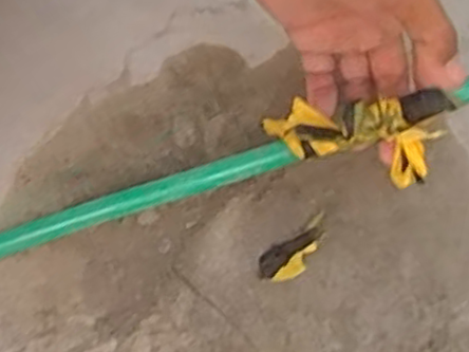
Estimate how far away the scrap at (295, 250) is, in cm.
52.3
